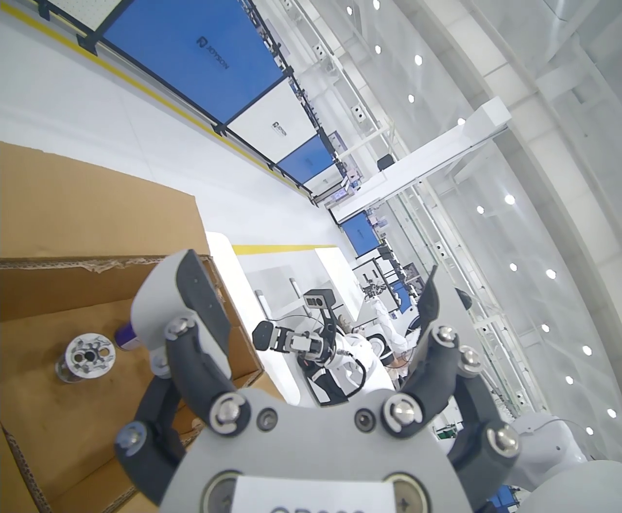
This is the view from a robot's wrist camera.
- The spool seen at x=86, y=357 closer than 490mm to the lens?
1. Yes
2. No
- 1. Yes
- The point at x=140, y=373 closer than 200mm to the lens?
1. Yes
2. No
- 2. No
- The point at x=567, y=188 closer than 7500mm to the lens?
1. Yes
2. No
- 1. Yes
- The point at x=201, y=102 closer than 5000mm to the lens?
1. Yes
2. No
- 1. Yes
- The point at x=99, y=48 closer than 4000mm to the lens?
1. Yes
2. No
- 1. Yes
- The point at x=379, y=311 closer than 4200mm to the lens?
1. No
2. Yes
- 2. Yes
